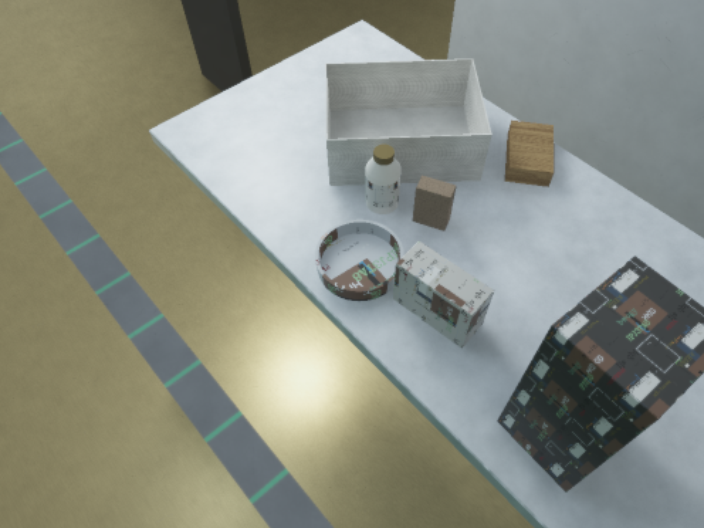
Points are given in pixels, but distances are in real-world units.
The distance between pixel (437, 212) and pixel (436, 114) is 26.3 centimetres.
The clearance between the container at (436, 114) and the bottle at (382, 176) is 1.2 centimetres.
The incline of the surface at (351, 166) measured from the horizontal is 90 degrees.
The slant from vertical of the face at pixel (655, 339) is 90 degrees.
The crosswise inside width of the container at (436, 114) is 18.0 centimetres.
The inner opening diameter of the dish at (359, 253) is 11.7 centimetres.
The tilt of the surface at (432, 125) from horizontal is 0 degrees.
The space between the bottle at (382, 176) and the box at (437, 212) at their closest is 3.2 centimetres.
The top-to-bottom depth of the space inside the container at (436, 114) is 9.5 centimetres.
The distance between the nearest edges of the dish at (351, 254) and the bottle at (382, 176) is 3.8 centimetres.
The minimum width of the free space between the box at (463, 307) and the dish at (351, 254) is 1.1 centimetres.
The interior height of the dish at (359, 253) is 2.5 centimetres.
